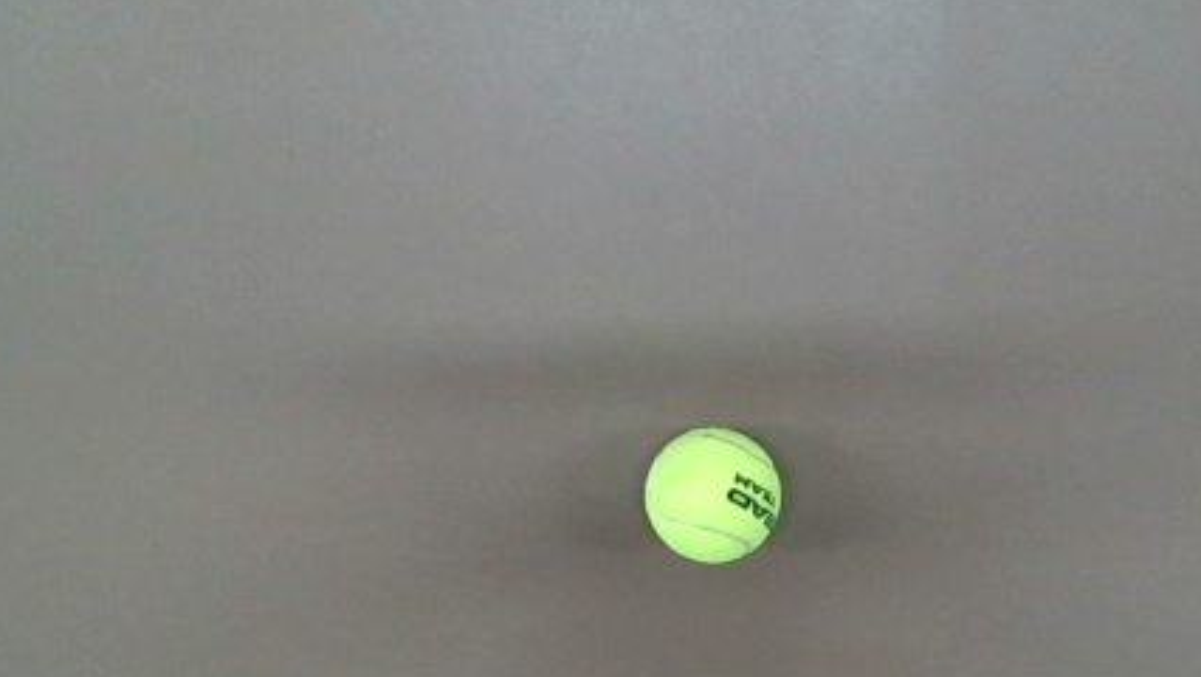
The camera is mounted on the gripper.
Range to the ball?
47.3 cm.
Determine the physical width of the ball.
6.1 cm.
